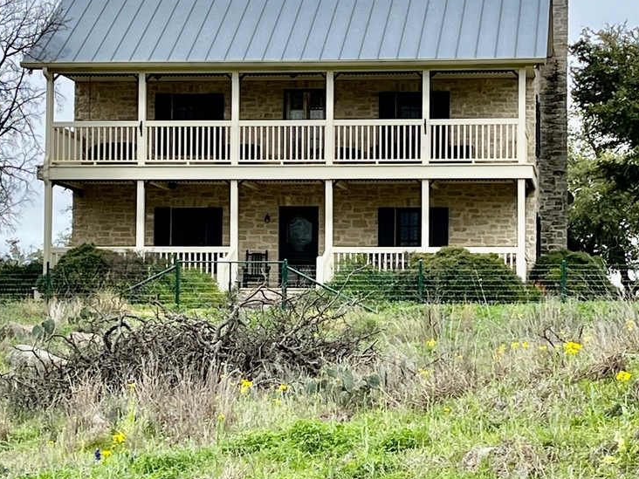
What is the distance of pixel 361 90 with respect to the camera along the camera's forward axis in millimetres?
29116

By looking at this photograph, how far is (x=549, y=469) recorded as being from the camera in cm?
635

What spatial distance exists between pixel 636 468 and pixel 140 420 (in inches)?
143

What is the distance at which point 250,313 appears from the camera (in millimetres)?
13020

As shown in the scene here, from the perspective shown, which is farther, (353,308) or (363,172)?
(363,172)

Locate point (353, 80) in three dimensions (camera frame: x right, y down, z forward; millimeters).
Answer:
(834, -3823, 28999)

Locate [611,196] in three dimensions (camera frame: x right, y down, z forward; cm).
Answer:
(916, -134, 3754)

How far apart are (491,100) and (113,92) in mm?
9349

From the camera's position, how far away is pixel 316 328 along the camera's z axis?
11.2 m

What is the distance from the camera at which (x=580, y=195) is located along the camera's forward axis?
136 feet

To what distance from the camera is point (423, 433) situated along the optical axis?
24.6 ft

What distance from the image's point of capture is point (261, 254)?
2866 cm

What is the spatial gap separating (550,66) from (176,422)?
25.2 meters

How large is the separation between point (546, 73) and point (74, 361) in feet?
76.9

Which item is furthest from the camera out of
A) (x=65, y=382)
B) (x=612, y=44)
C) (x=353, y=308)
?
(x=612, y=44)

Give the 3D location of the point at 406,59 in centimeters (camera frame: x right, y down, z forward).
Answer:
(191, -395, 2644)

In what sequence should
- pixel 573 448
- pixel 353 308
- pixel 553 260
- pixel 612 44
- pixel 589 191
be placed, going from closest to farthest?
pixel 573 448, pixel 353 308, pixel 553 260, pixel 612 44, pixel 589 191

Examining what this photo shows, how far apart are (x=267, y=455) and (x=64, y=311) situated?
11.4m

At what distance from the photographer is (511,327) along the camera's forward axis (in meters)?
11.5

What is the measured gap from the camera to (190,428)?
26.9 feet

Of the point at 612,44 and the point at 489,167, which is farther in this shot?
the point at 612,44

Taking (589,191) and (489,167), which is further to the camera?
(589,191)

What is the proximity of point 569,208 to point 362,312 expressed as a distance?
2472 cm
